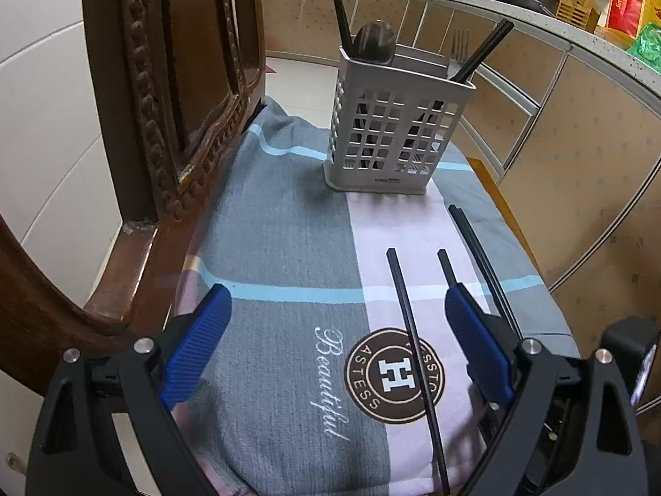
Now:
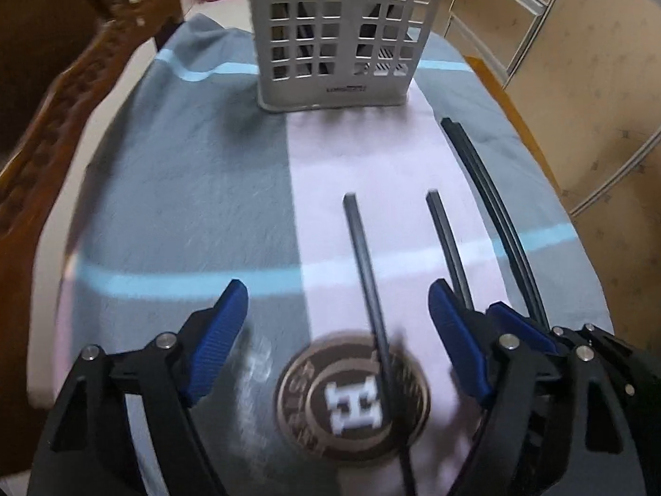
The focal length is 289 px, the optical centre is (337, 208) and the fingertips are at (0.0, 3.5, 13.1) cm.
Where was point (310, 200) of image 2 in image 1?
[365, 250]
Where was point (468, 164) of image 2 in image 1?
[466, 236]
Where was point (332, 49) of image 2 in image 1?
[385, 153]
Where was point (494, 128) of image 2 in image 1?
[486, 213]
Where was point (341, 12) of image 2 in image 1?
[395, 130]
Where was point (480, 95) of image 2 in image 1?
[477, 190]
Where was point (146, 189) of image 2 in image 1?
[247, 227]
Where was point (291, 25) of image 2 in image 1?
[364, 134]
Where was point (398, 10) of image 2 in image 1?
[429, 131]
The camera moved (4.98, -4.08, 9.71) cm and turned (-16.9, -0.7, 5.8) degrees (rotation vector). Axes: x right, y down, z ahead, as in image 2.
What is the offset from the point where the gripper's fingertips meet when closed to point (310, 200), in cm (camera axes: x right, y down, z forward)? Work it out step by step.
Match in image 1: (365, 250)
Lens distortion: small
Corrected for the turn = (365, 250) rotated by (16.9, 0.7, -5.8) degrees = (368, 161)
Shift in x = 368 - 310 = 58 px
Pixels from centre = 368 - 337 = 31 px
Depth = (focal length * move right - pixels from centre * move ahead) / shift = (289 * 4.98 - 31 * 9.71) / 58 = (1439.22 - 301.01) / 58 = 1138.21 / 58 = 19.6 cm
Right of the camera = (x - centre x) * depth / focal length = (310 - 337) * 19.6 / 289 = -1.8 cm
Down from the camera = (y - centre y) * depth / focal length = (200 - 208) * 19.6 / 289 = -0.5 cm
From the fingertips = (right, down, depth) - fingertips = (-1.8, -0.5, 19.6) - (0.0, 3.5, 13.1) = (-1.8, -4.0, 6.5) cm
Would closing now pinch that exact spot? no
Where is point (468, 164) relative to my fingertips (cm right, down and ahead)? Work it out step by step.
Match in image 1: (466, 236)
Lens distortion: too large to triangulate
Depth ~ 21.4 cm
Right of the camera ~ 10.6 cm
Down from the camera ~ -3.6 cm
From the fingertips = (right, down, depth) - fingertips = (10.6, -3.6, 21.4) - (0.0, 3.5, 13.1) = (10.6, -7.1, 8.3) cm
Would closing now pinch that exact spot? no
